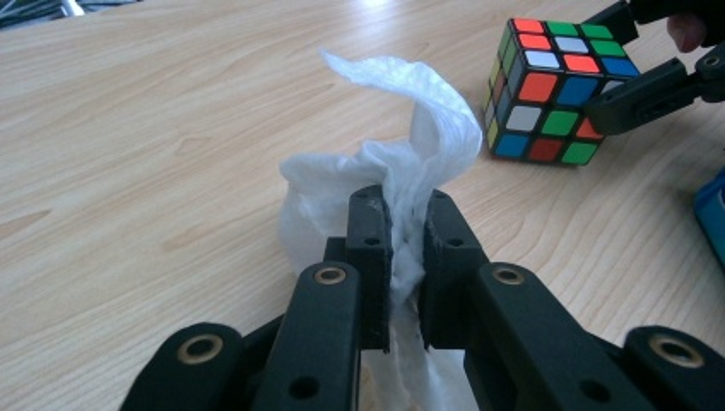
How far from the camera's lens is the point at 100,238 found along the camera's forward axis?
0.559ft

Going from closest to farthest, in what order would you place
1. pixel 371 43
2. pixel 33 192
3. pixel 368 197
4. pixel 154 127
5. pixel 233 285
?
pixel 368 197
pixel 233 285
pixel 33 192
pixel 154 127
pixel 371 43

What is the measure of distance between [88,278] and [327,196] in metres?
0.117

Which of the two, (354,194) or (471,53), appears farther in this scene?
(471,53)

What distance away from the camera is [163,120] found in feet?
0.731

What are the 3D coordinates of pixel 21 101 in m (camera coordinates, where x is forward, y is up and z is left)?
(0.226, 0.064, 0.209)

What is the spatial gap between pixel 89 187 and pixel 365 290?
180mm

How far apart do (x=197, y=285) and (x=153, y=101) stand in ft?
0.455

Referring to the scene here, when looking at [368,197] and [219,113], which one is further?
[219,113]

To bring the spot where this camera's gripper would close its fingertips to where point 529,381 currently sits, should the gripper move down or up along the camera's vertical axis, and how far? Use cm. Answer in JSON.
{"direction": "down", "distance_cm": 1.7}

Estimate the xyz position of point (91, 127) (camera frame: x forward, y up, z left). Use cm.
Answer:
(21.5, 4.6, 15.9)

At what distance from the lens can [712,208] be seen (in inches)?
7.43

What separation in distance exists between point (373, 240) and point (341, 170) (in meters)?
0.039

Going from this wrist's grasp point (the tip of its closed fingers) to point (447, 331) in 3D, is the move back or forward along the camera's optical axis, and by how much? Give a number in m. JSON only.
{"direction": "back", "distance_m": 0.031}

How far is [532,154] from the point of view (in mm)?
211

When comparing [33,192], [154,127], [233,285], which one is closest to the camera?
[233,285]

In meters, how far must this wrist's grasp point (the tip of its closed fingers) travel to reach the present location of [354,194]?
0.020

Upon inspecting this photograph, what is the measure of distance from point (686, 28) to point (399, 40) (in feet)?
0.595

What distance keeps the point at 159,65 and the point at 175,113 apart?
0.189ft

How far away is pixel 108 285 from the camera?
15.7 cm

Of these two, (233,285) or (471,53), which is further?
(471,53)

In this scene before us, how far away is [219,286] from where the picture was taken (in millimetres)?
160

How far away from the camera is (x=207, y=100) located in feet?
0.780

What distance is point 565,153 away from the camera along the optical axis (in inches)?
8.15

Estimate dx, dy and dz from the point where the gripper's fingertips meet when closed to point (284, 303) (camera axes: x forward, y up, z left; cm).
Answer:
(4.3, -3.4, 4.3)

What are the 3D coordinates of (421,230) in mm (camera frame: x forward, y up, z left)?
(93, -6, -15)

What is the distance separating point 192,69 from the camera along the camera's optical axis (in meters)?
0.258
